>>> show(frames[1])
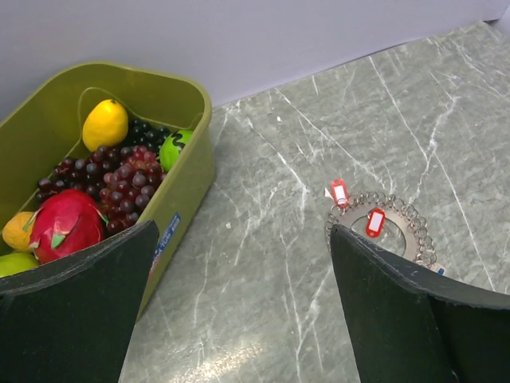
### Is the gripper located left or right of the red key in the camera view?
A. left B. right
A

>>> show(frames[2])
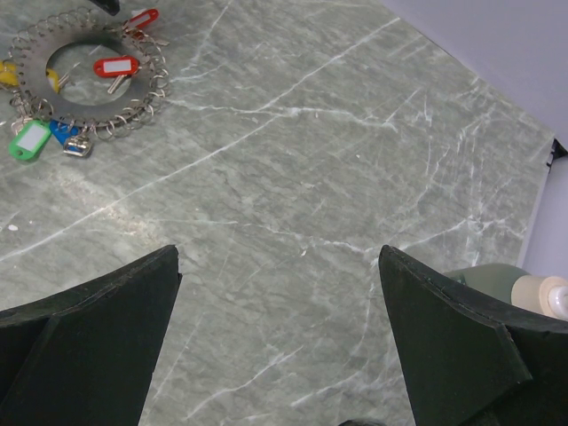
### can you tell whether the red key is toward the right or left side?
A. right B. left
B

